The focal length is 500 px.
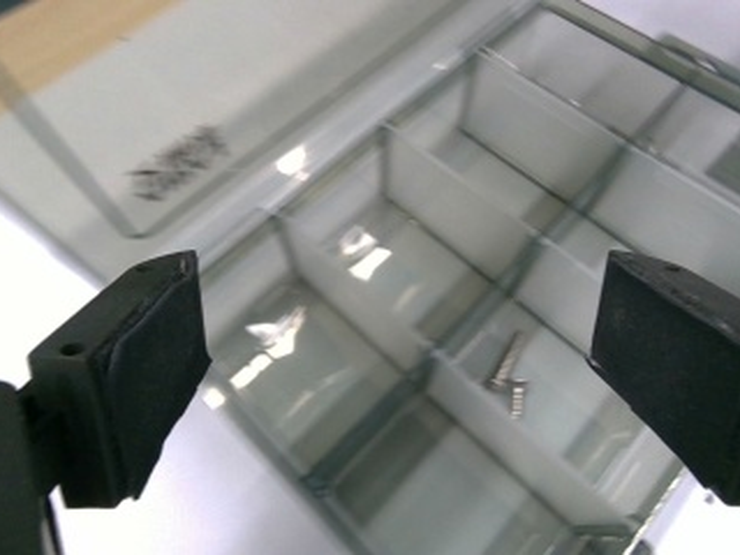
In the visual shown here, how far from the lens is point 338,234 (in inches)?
7.80

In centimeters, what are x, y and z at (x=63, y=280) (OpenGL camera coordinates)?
(-12.0, -0.1, -19.4)

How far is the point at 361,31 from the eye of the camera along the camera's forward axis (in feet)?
0.82

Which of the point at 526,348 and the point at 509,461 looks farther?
the point at 526,348

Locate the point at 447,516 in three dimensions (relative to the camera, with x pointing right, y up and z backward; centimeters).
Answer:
(2.4, -7.4, -15.4)

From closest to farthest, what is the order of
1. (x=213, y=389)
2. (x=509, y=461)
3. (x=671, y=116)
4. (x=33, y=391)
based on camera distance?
(x=33, y=391), (x=509, y=461), (x=213, y=389), (x=671, y=116)

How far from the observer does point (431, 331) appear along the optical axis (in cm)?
18.0

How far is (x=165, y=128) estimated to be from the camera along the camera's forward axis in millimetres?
227

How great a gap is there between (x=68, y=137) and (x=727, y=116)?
27.1cm

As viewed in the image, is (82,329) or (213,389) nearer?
(82,329)

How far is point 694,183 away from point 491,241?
6.4cm

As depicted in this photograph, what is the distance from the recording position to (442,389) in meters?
0.15

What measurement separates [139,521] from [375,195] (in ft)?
0.47

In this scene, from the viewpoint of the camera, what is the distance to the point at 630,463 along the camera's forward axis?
0.524 ft

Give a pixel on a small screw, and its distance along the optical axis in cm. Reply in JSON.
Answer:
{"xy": [516, 398], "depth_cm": 16.8}

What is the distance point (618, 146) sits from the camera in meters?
0.17

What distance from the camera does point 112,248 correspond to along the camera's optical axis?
0.20m

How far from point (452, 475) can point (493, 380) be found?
1.35 inches
